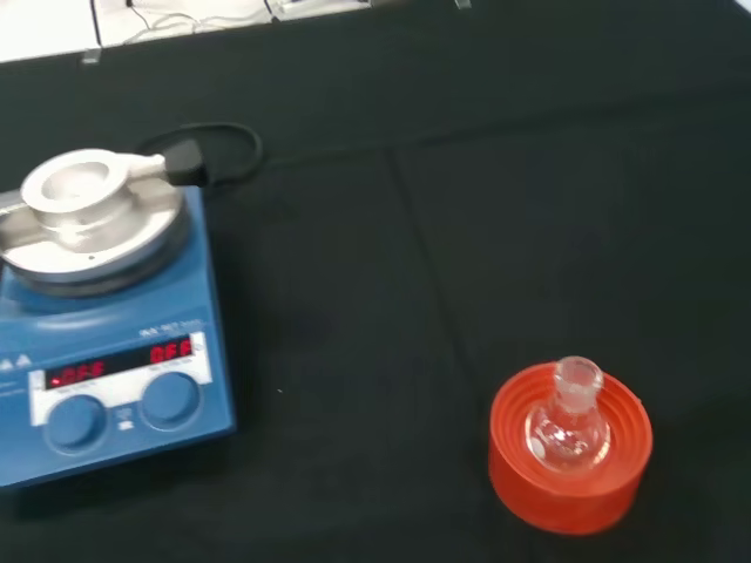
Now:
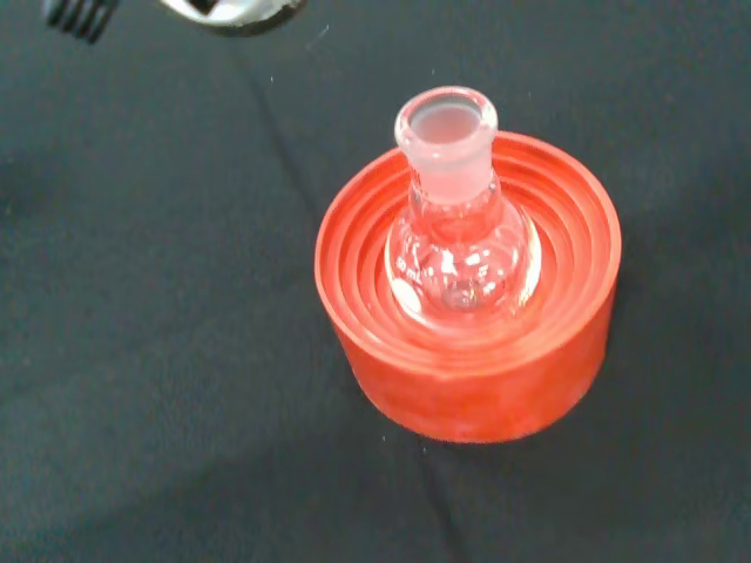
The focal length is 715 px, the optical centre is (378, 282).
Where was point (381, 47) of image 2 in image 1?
[522, 282]
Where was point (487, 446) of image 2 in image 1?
[563, 536]
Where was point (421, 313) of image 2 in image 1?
[543, 458]
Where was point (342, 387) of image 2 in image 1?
[484, 487]
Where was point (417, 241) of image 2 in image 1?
[548, 422]
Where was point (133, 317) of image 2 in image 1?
[365, 420]
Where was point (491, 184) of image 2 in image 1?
[594, 406]
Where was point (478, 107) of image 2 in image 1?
[594, 371]
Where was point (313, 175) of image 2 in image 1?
[474, 356]
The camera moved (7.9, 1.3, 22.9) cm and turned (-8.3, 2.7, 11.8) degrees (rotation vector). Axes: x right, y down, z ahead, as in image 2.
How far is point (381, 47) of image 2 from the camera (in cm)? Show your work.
Match in image 1: (522, 282)
Lens distortion: small
Corrected for the turn = (522, 282) rotated by (8.3, -2.7, -11.8) degrees = (475, 153)
Shift in y = 153 − 47 = 106 px
Pixels from centre = 153 − 282 = -129 px
Depth = (focal length × move down − pixels from centre × move ahead) ÷ shift = (715 × 1.3 − (-129) × 22.9) ÷ 106 = (929.5 − (-2954.1)) ÷ 106 = 3883.6 ÷ 106 = 36.6 cm
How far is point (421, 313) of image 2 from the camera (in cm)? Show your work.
Match in image 1: (543, 458)
Lens distortion: small
Corrected for the turn = (543, 458) rotated by (8.3, -2.7, -11.8) degrees = (526, 318)
Shift in x = 526 − 421 = 105 px
Pixels from centre = 526 − 378 = 148 px
Depth = (focal length × move right − pixels from centre × move ahead) ÷ shift = (715 × 7.9 − 148 × 22.9) ÷ 105 = (5648.5 − 3389.2) ÷ 105 = 2259.3 ÷ 105 = 21.5 cm
